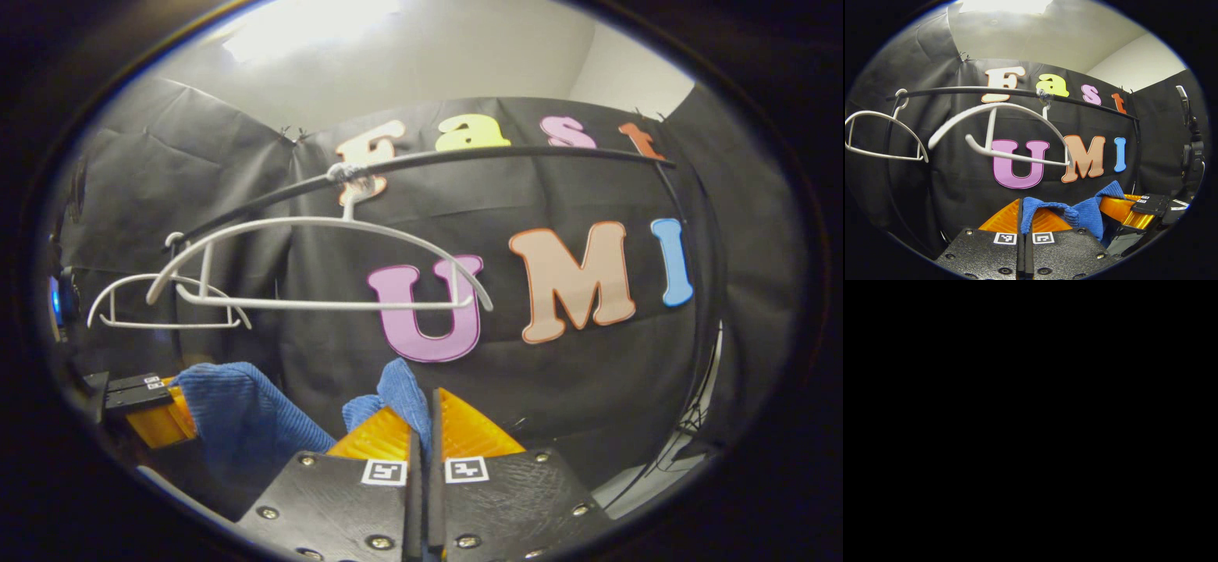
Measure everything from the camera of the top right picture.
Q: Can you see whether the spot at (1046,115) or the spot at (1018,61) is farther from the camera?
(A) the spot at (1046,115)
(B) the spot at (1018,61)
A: (B)
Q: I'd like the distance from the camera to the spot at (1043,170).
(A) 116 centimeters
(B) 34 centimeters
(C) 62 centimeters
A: (C)
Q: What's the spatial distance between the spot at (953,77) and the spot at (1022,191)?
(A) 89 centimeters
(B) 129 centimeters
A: (A)
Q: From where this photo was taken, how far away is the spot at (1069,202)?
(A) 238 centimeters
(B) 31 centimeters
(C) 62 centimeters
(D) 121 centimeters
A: (C)
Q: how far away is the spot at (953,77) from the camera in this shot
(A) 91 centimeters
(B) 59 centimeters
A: (B)
